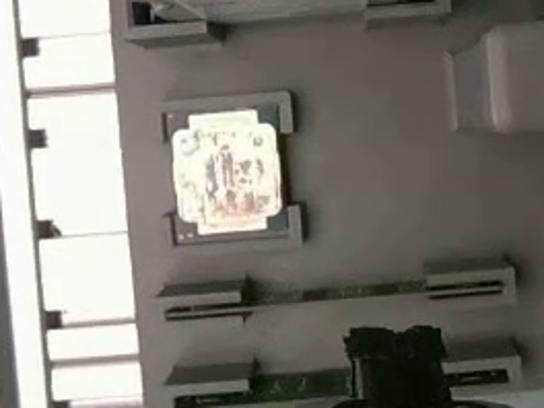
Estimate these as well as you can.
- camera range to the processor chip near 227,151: 0.331 metres
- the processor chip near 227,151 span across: 0.044 metres
